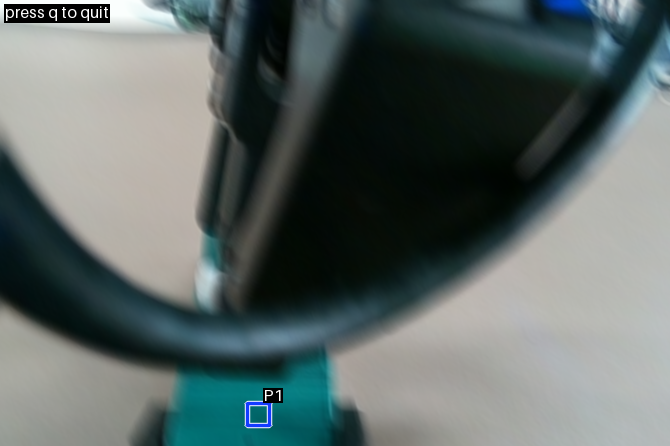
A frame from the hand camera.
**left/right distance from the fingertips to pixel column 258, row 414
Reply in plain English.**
The lateral shift required before the jaws line up with pixel column 258, row 414 is 0.002 m right.

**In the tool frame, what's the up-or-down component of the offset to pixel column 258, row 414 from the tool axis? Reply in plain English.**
In the gripper's frame, pixel column 258, row 414 sits relative to its pointing line, up or down, at 0.018 m up.

